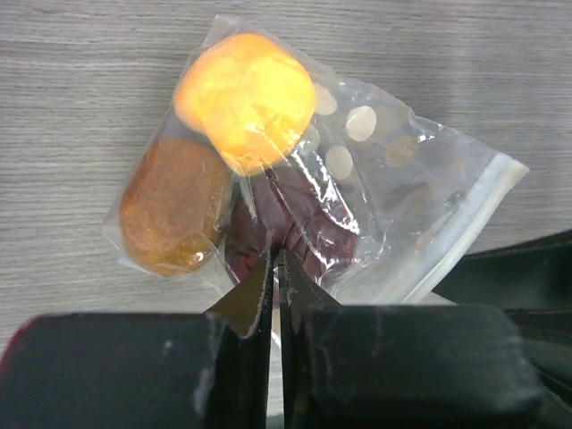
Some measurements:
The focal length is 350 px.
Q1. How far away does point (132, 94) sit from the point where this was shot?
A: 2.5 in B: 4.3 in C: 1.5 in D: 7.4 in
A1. D

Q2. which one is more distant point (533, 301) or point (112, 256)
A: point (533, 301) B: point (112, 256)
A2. B

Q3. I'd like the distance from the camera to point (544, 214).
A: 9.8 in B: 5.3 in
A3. A

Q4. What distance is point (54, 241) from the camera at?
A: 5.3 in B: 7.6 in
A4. B

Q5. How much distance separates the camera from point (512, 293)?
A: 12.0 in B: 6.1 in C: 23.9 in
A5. B

